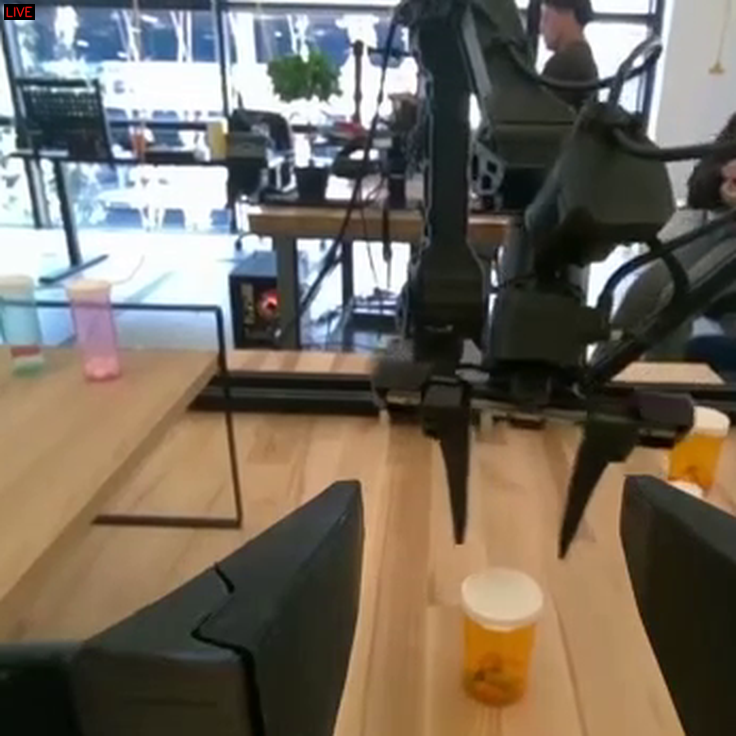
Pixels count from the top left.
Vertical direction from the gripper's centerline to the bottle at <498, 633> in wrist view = down
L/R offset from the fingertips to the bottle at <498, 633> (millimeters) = right by 28
